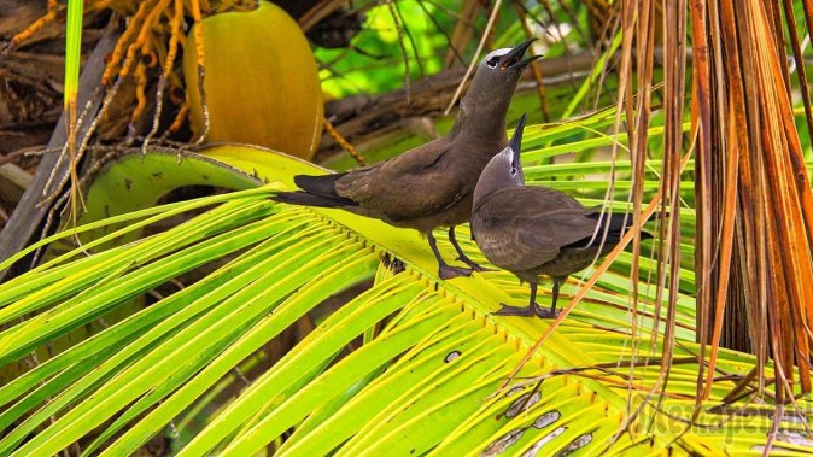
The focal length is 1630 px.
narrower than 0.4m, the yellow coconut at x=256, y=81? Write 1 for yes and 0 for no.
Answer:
1
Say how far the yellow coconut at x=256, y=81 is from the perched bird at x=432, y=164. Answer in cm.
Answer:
25.3cm
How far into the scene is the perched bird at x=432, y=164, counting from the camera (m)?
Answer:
1.911m
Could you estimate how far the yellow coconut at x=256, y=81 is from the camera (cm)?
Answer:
199.2cm
